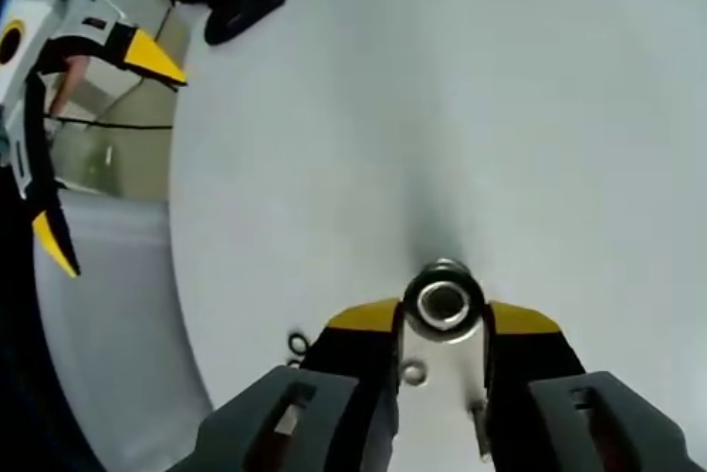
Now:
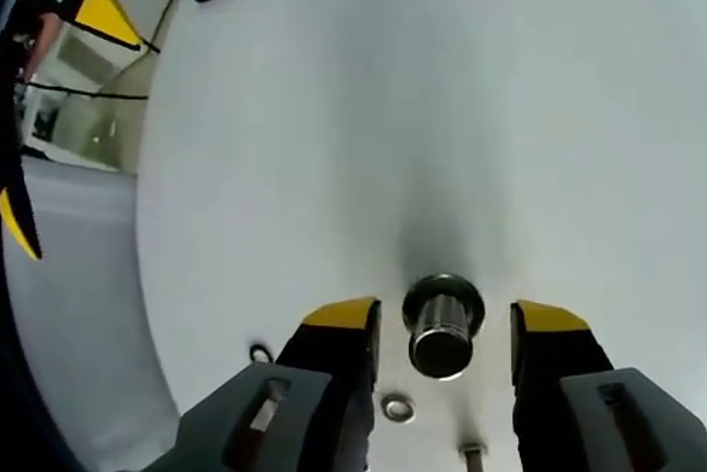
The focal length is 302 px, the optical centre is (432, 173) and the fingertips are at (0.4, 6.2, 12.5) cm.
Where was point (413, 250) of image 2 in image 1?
[414, 251]
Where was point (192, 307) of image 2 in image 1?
[229, 311]
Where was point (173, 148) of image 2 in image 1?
[201, 176]
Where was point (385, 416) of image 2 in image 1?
[404, 382]
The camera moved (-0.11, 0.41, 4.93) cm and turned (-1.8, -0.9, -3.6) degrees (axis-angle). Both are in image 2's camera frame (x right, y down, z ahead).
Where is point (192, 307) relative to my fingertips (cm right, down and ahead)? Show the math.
In image 1: (229, 311)
Lens distortion: too large to triangulate
Depth by eye: about 14.5 cm
Right of the camera: about -16.8 cm
Down from the camera: about 9.4 cm
From the fingertips = (right, down, depth) - fingertips = (-16.8, 9.4, 14.5) - (0.4, 6.2, 12.5) = (-17.2, 3.2, 2.0) cm
Between the fingers? no
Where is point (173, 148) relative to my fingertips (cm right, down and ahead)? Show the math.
In image 1: (201, 176)
Lens distortion: too large to triangulate
Depth by eye: about 17.2 cm
Right of the camera: about -20.3 cm
Down from the camera: about -2.0 cm
From the fingertips = (right, down, depth) - fingertips = (-20.3, -2.0, 17.2) - (0.4, 6.2, 12.5) = (-20.7, -8.2, 4.7) cm
Between the fingers? no
